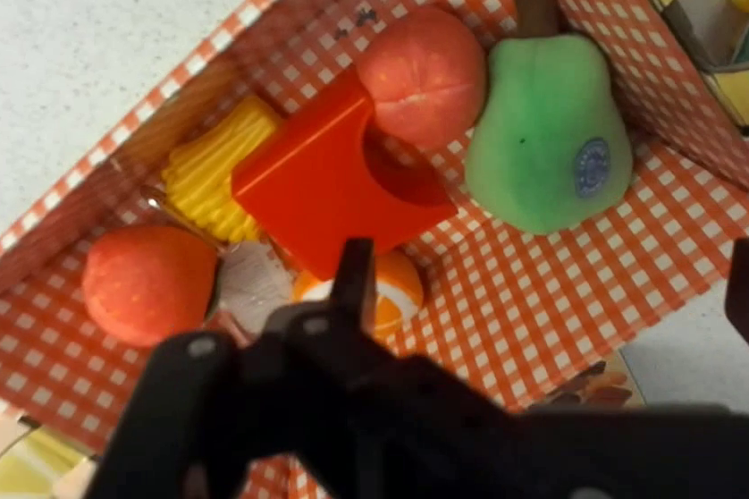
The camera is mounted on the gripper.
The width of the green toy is 5.6 cm.
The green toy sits 24.2 cm from the camera.
